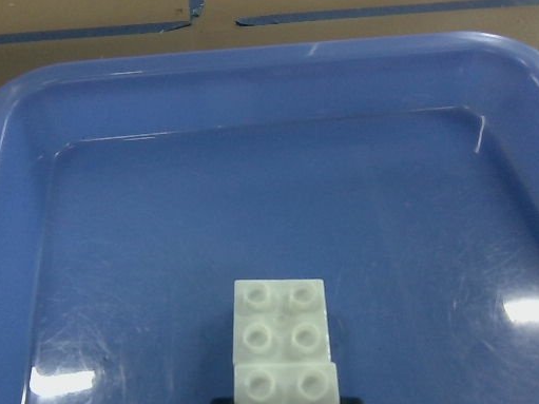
Does the free white block measure less than 3 inches from side to side? Reply YES or NO.
=> YES
